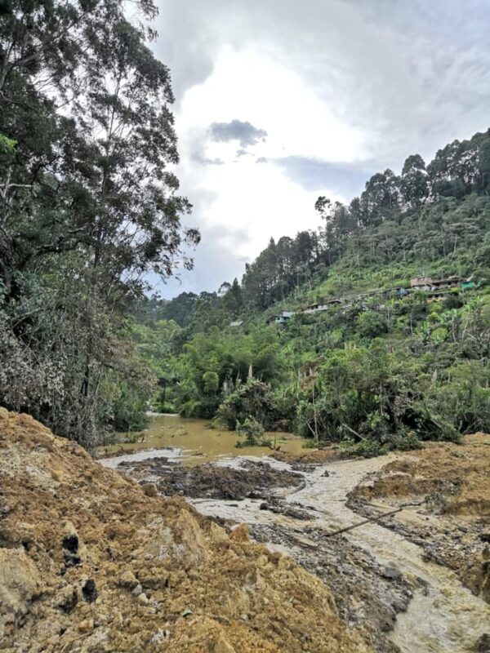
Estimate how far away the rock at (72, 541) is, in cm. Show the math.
Edges: (68, 521), (72, 565)
Physical size ≈ 36.9 cm
Size in pixels = √((72 - 68)² + (565 - 521)²) = 44 px
Focal length ≈ 410 px
Depth = focal length · physical size / size in pixels = 410 · 36.9 / 44 = 343.8 cm
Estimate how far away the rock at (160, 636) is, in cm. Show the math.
Edges: (151, 636), (169, 636)
Physical size ≈ 11.7 cm
Size in pixels = 169 - 151 = 18 px
Depth = focal length · physical size / size in pixels = 410 · 11.7 / 18 = 266.5 cm
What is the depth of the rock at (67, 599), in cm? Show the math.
Edges: (67, 585), (67, 613)
Physical size ≈ 20.7 cm
Size in pixels = 613 - 585 = 28 px
Depth = focal length · physical size / size in pixels = 410 · 20.7 / 28 = 303.1 cm
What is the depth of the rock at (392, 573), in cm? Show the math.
Edges: (381, 574), (402, 574)
Physical size ≈ 24.4 cm
Size in pixels = 402 - 381 = 21 px
Depth = focal length · physical size / size in pixels = 410 · 24.4 / 21 = 476.4 cm
